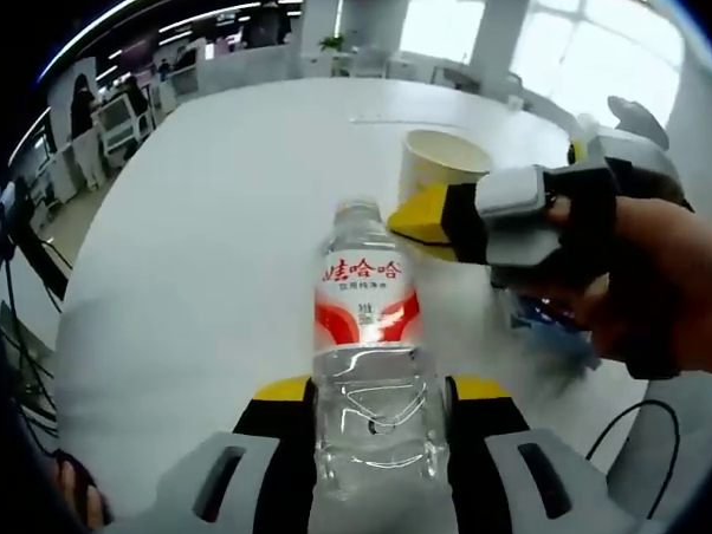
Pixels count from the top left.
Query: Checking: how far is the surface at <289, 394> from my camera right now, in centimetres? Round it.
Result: approx. 9 centimetres
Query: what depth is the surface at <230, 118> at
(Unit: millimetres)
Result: approx. 403 millimetres
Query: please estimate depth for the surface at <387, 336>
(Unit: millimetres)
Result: approx. 90 millimetres
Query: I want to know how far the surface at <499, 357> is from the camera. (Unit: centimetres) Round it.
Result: approx. 14 centimetres
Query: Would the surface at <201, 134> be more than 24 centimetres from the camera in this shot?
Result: yes
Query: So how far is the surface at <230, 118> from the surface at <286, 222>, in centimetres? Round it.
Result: approx. 39 centimetres
